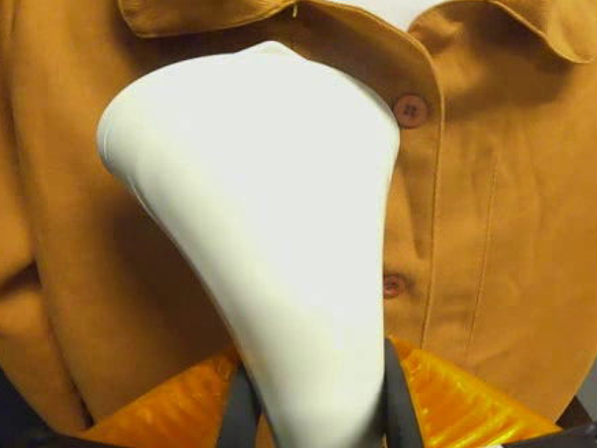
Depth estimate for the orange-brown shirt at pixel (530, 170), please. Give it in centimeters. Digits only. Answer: 19.6
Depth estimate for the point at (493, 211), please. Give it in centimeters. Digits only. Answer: 19.9
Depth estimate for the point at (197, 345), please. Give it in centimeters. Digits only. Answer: 20.8
